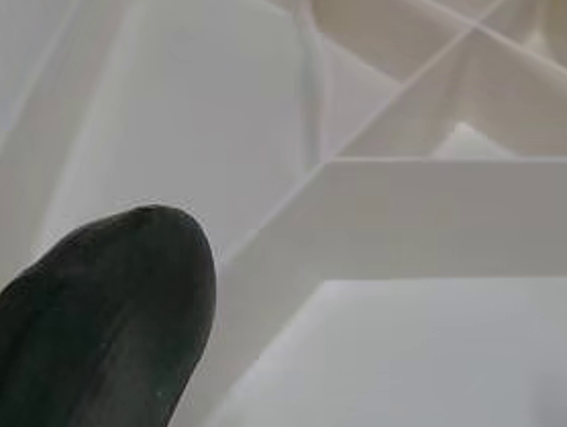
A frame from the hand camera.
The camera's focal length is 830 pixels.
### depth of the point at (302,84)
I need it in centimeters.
25.9 centimeters from the camera.

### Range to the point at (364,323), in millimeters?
The depth is 181 millimeters.

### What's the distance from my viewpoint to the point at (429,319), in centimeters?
Roughly 18.2 centimeters from the viewpoint.

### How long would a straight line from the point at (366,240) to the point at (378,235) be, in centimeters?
~0.3 centimeters

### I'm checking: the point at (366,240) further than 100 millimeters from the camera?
Yes

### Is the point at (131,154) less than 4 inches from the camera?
No

